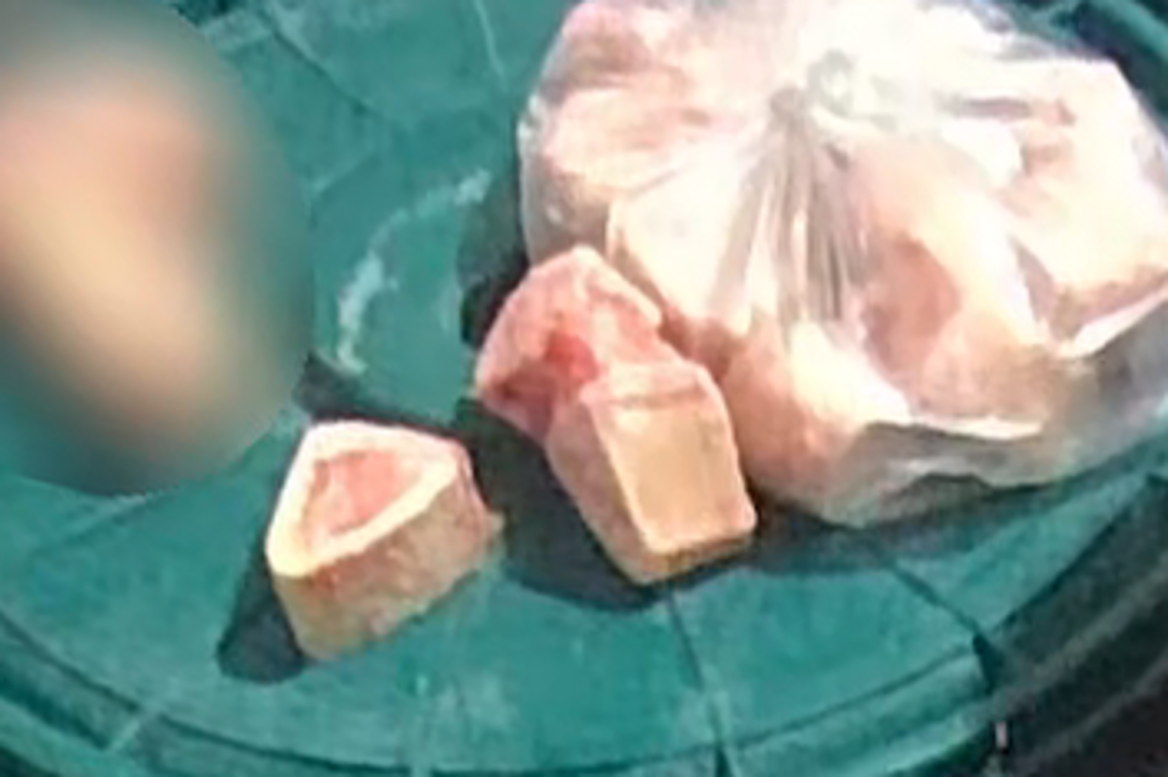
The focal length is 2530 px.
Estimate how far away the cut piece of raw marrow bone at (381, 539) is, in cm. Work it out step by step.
Edges: (339, 419), (339, 654)
Actual span ≈ 5.7 cm
Span in pixels = 654 - 419 = 235 px
Depth = focal length · actual span / span in pixels = 2530 · 5.7 / 235 = 61.4 cm
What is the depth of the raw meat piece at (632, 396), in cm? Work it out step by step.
Edges: (517, 283), (736, 554)
Actual span ≈ 8.7 cm
Span in pixels = √((736 - 517)² + (554 - 283)²) = 348 px
Depth = focal length · actual span / span in pixels = 2530 · 8.7 / 348 = 63.2 cm
